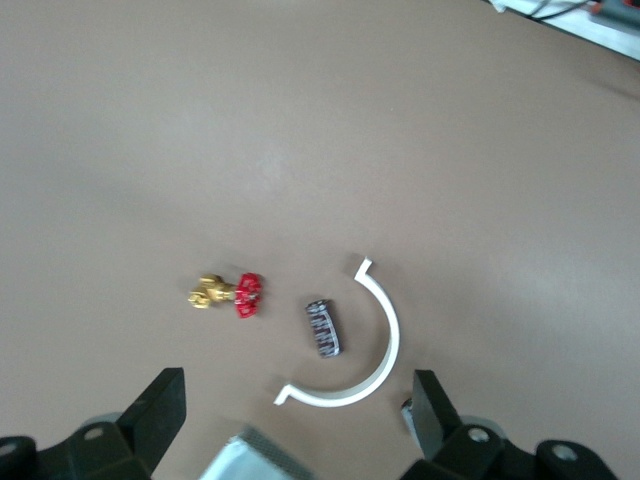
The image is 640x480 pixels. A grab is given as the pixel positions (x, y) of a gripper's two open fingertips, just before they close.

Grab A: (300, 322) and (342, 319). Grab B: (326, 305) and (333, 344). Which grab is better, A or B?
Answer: A

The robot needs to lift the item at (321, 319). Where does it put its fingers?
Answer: [[306, 330], [343, 321]]

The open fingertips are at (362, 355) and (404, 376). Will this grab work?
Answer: Yes

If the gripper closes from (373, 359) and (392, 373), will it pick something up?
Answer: Yes

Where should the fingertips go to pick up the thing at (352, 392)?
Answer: [[371, 359], [394, 373]]

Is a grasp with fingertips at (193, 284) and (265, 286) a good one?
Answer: Yes

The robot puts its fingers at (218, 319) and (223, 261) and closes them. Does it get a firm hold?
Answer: Yes

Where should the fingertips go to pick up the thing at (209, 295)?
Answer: [[226, 307], [229, 273]]

